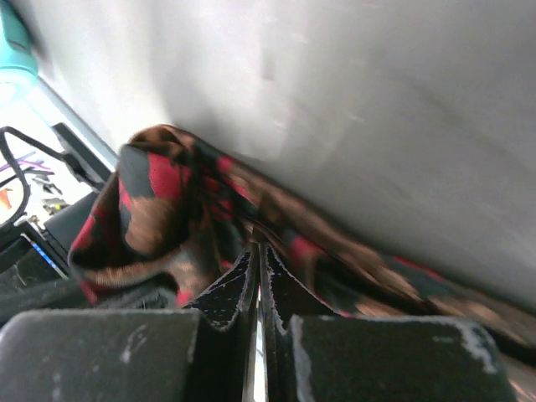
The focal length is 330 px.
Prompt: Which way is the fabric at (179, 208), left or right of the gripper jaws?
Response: Left.

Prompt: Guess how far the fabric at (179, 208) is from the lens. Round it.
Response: Approx. 11 cm.

